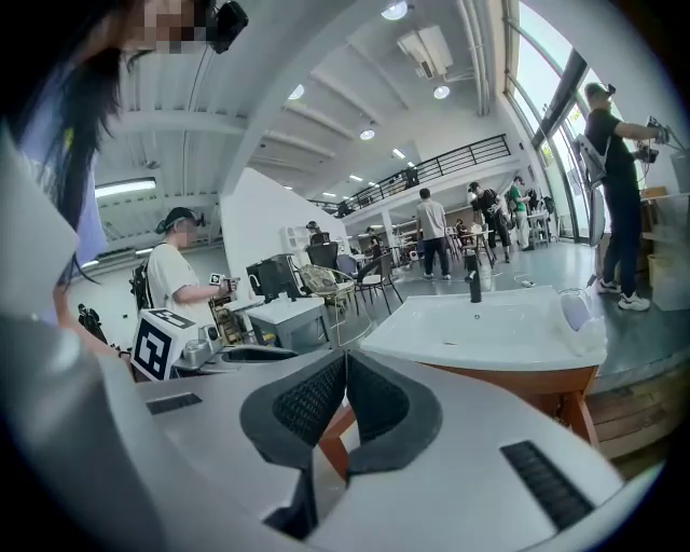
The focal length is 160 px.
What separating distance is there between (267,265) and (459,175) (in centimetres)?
621.3

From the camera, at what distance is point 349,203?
779.3cm

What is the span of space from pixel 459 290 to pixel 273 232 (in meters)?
3.98

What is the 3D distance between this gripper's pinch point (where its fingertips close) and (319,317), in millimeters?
1119

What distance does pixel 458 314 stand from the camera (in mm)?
525

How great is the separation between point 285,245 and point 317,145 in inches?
218.48

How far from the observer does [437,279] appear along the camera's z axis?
275.1 cm

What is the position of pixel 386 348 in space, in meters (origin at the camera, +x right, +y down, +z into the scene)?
(0.109, 0.218, 0.421)

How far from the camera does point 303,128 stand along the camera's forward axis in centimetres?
508.4

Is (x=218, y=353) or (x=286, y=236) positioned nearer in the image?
(x=218, y=353)

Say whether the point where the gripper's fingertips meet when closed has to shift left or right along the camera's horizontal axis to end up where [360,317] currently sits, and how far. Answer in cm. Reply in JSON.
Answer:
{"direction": "right", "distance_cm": 17.2}

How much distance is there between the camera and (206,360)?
0.14 m

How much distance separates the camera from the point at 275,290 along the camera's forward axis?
2686 mm

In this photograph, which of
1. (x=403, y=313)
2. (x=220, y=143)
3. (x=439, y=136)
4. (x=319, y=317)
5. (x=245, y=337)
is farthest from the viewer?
(x=439, y=136)

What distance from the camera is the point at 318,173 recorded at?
769.7 cm

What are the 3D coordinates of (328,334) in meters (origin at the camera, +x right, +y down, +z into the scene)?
(-0.143, 0.488, 1.179)

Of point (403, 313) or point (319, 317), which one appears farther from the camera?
point (319, 317)

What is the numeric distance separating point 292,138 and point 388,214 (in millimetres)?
5060

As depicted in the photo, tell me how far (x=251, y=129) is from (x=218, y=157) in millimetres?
962

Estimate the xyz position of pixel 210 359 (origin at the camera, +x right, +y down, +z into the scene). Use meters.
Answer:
(-0.161, 0.105, 0.144)

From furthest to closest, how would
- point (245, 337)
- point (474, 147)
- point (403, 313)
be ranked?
point (474, 147)
point (245, 337)
point (403, 313)

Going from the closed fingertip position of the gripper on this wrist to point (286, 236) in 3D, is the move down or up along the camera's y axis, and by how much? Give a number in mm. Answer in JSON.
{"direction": "up", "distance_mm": 910}

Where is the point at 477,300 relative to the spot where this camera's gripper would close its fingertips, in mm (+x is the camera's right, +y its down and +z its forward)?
(489, 59, 401)

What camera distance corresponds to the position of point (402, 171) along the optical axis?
5.86m

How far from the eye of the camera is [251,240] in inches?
123.30

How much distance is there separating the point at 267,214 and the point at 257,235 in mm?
732

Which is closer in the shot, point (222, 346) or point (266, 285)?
point (222, 346)
